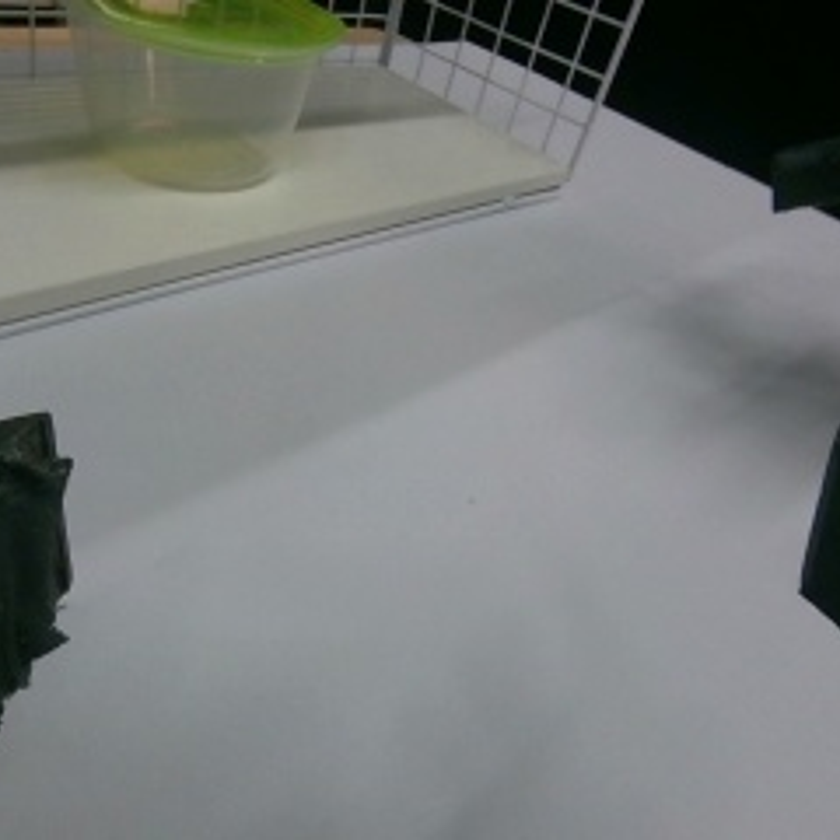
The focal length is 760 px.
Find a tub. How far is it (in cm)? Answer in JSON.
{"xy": [190, 85], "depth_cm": 26.7}
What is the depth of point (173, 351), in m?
0.244
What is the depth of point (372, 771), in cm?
15.6
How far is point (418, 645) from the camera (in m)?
0.182
